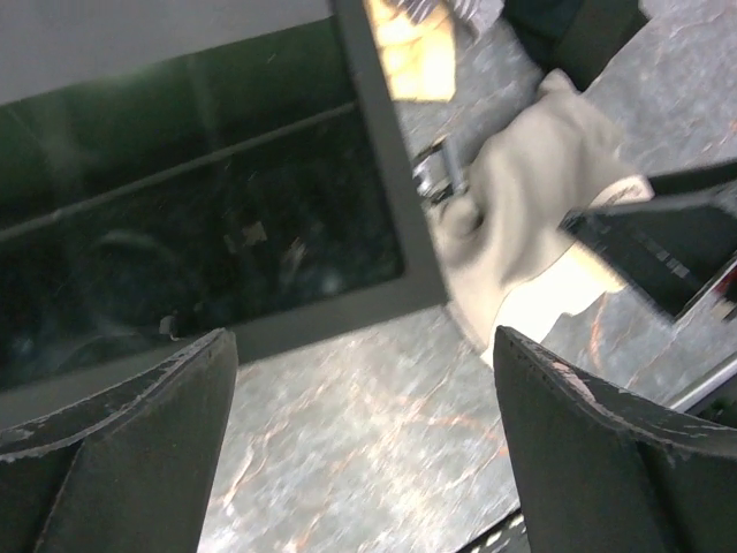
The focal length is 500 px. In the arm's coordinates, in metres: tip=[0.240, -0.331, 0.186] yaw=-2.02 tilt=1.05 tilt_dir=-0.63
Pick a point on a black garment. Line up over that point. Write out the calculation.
Black garment: at (574, 31)
Spot straight below the gripper: (314, 343)
Offset right in the image ≈ 0.196 m
Offset up in the image ≈ 0.222 m
Image right, in the arm's axes = (cos(yaw), sin(yaw)) = (cos(-2.02), sin(-2.02)) = (-0.434, -0.901)
Image up, in the arm's axes = (-sin(yaw), cos(yaw)) = (0.901, -0.434)
Move = offset right × image right + offset up × image up = 0.196 × (-0.434, -0.901) + 0.222 × (0.901, -0.434) = (0.115, -0.273) m
Goal = tip + move = (0.240, -0.331) + (0.115, -0.273) = (0.355, -0.604) m
Length of the move = √(0.115² + (-0.273)²) = 0.296 m
Lined up before the move (within 0.02 m)? 0.296 ≥ 0.02, so no
